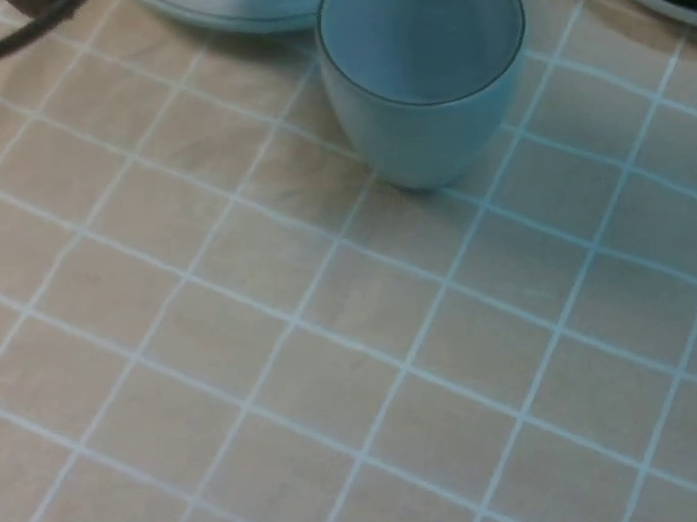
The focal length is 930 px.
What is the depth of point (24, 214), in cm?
37.9
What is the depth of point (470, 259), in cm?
37.3
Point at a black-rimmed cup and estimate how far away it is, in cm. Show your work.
Pixel: (419, 17)
Endpoints: (322, 75), (517, 75)
Size in pixels = 517 - 322 = 195 px
True size ~ 6.7 cm
Depth = focal length * true size / size in pixels = 930 * 6.7 / 195 = 32.0 cm
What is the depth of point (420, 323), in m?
0.362
